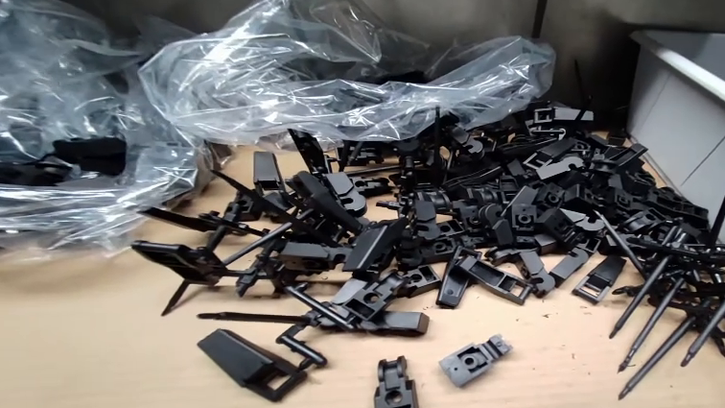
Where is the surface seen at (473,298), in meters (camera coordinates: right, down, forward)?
(0.070, 0.083, 0.187)

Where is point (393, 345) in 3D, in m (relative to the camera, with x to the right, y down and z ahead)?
(0.016, 0.114, 0.179)

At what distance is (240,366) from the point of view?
7.04 inches

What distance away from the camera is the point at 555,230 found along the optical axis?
18.1cm

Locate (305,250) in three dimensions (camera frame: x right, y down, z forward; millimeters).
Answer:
(-31, 37, 204)

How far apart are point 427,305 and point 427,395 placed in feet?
0.222

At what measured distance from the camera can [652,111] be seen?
264 mm

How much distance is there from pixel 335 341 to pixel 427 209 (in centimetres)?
12.2

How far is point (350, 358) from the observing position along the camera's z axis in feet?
0.590

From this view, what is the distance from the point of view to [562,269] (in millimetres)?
165

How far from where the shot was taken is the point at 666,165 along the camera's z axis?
9.18 inches

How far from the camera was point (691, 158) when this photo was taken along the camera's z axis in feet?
0.658

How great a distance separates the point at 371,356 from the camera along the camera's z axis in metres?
0.178

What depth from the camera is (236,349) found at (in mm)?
187
